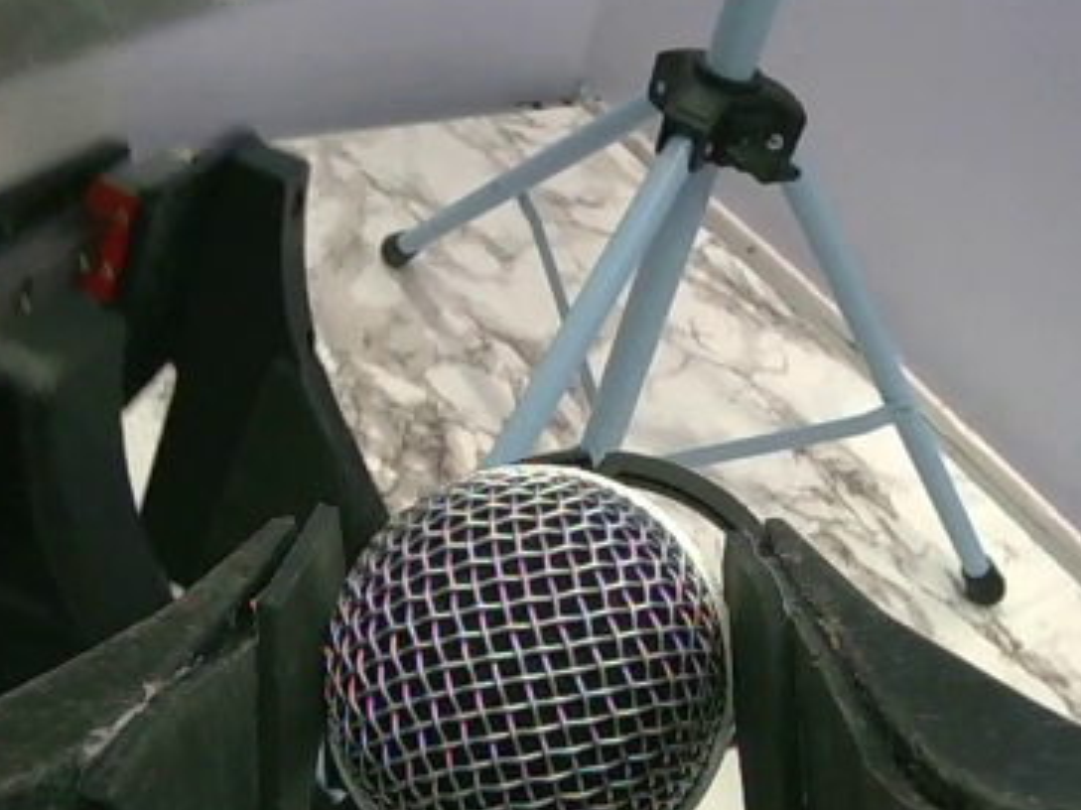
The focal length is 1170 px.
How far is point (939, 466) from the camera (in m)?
0.557
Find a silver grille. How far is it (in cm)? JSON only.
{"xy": [531, 626], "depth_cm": 12.8}
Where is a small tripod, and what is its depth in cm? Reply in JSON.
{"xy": [731, 117], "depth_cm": 41.7}
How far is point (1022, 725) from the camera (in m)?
0.081
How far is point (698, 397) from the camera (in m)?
0.693
